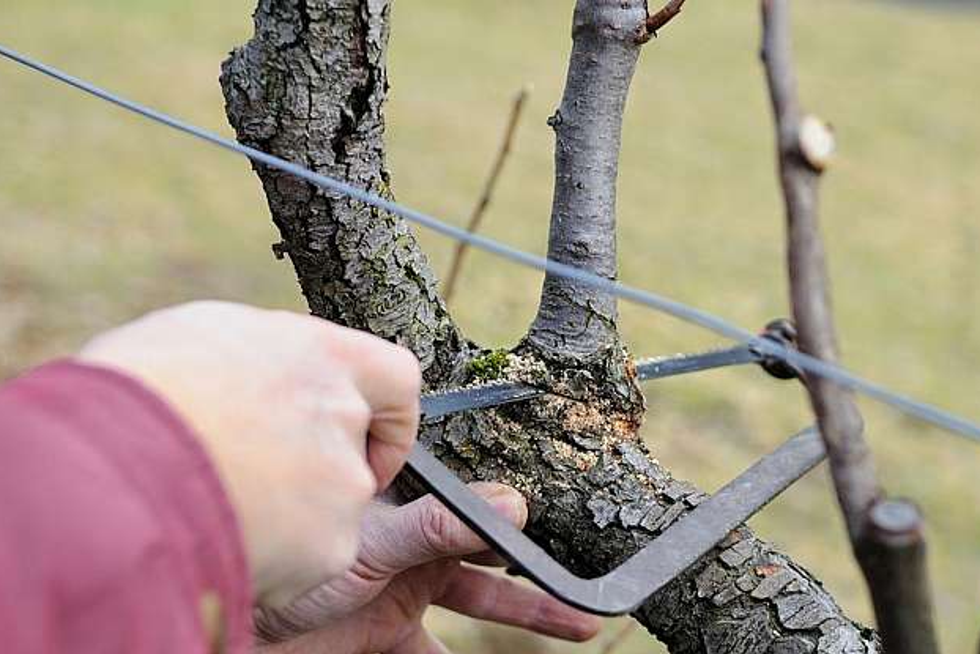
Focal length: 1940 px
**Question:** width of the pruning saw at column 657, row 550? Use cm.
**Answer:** around 10.7 centimetres

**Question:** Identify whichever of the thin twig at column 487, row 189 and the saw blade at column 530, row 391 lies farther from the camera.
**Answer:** the thin twig

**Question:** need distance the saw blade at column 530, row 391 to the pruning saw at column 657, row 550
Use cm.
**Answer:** around 12.0 centimetres

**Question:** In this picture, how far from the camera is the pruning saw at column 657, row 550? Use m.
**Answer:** around 0.833 metres

